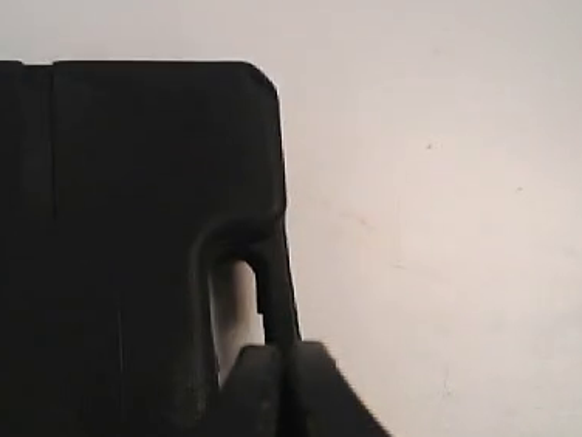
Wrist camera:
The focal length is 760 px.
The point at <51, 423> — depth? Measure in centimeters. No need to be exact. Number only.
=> 29
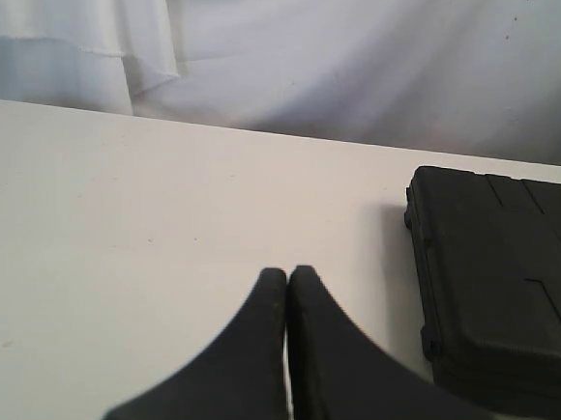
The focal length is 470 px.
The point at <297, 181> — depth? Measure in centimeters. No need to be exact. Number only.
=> 58
